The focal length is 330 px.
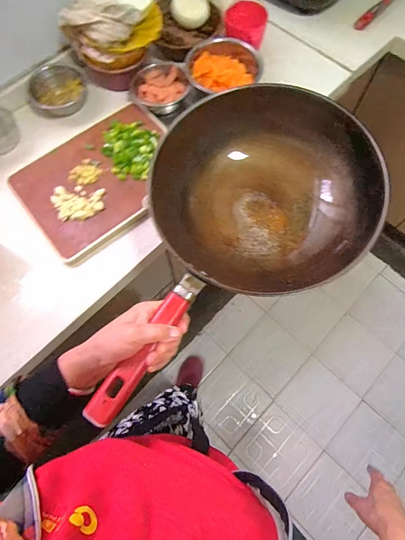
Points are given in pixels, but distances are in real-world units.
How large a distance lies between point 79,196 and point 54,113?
0.898ft

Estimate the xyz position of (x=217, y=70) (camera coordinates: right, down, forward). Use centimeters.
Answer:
(3.7, -49.3, 83.0)

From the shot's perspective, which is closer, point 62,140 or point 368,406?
point 62,140

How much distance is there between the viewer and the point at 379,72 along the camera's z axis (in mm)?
1112

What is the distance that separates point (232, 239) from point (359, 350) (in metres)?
1.168

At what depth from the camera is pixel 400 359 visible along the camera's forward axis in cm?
142.7

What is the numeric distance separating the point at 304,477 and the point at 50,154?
139.0cm

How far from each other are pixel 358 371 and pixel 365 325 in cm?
20.8

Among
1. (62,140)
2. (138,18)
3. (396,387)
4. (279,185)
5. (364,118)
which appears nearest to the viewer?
(279,185)

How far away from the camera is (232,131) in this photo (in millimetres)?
551

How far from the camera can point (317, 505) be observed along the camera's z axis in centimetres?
122.6

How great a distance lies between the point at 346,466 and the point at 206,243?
3.904 feet

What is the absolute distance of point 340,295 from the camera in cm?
148.0

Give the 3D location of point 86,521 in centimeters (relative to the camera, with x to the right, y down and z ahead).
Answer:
(-8.0, 17.3, 22.9)

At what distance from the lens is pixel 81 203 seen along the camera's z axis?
2.458 ft

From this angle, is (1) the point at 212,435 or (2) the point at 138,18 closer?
(2) the point at 138,18

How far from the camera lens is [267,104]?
0.534m

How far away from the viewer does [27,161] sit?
2.689 ft

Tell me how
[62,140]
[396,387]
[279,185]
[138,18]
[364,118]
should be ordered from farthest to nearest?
[396,387], [364,118], [62,140], [138,18], [279,185]

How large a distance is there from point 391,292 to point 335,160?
119.4cm

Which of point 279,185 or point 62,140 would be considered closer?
point 279,185

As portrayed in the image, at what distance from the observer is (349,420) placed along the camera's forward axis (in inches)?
51.96

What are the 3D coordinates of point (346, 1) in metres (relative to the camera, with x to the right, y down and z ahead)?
(0.435, -0.810, 1.013)
